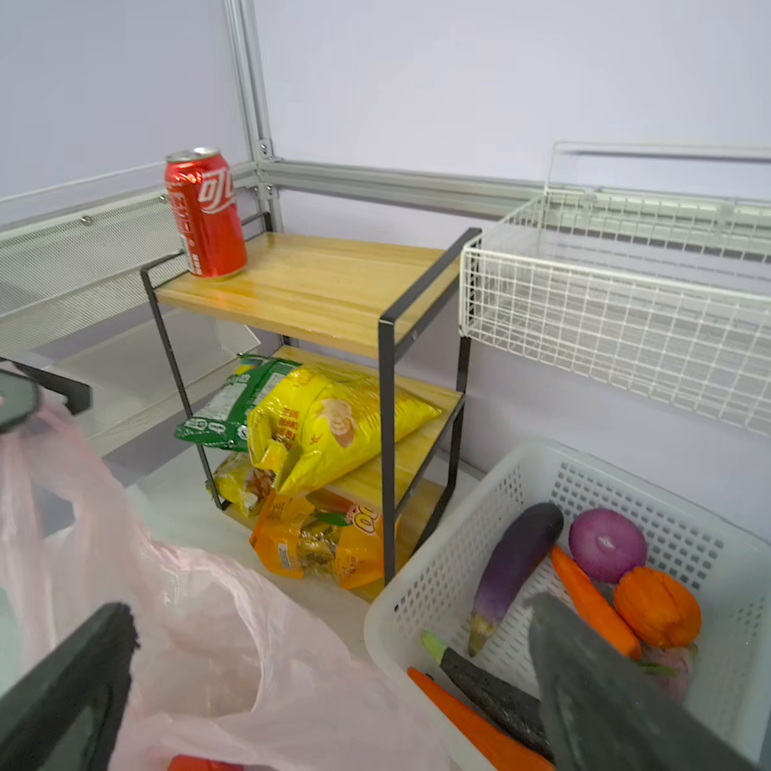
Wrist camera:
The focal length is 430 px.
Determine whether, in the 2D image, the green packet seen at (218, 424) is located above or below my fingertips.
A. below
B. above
B
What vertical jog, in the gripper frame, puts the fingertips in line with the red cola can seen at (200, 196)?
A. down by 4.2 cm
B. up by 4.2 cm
B
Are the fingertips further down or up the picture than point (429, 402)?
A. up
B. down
B
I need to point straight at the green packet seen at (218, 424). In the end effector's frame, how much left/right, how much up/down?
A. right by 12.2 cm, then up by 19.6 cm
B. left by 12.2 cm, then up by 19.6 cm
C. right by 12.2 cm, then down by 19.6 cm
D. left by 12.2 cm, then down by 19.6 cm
D
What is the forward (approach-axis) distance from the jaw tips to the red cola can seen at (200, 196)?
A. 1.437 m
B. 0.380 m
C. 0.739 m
B
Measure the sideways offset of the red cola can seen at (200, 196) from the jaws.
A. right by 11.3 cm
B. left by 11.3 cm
B
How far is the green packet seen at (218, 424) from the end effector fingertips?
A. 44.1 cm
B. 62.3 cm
A
